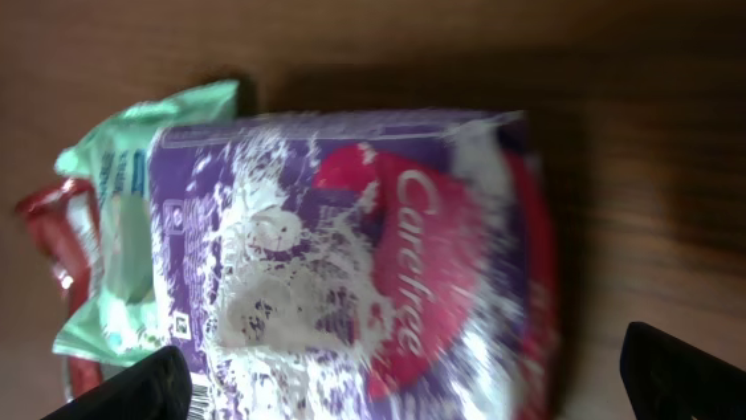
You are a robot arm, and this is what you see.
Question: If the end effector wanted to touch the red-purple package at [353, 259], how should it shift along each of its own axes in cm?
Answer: 0.9 centimeters to the left, 2.1 centimeters up, 1.4 centimeters forward.

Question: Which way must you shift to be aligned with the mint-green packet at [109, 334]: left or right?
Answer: Left.

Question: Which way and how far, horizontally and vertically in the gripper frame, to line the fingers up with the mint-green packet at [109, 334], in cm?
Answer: 11.6 centimeters to the left, 4.5 centimeters down.

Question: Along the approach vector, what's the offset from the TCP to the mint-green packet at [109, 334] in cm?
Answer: 6.5 centimeters.

